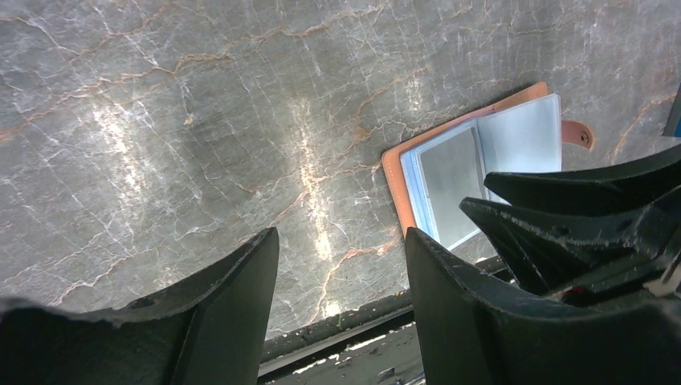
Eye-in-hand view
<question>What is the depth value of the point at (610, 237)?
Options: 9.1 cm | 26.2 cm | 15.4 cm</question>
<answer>15.4 cm</answer>
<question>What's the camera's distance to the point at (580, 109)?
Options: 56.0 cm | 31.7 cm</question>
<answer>31.7 cm</answer>
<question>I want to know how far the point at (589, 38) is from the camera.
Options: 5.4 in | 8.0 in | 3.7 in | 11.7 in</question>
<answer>11.7 in</answer>
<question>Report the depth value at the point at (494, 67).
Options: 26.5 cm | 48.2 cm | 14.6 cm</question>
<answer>26.5 cm</answer>
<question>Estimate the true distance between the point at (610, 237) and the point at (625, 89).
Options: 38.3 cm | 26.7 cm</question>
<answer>26.7 cm</answer>
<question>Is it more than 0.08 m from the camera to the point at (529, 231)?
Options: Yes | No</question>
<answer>Yes</answer>
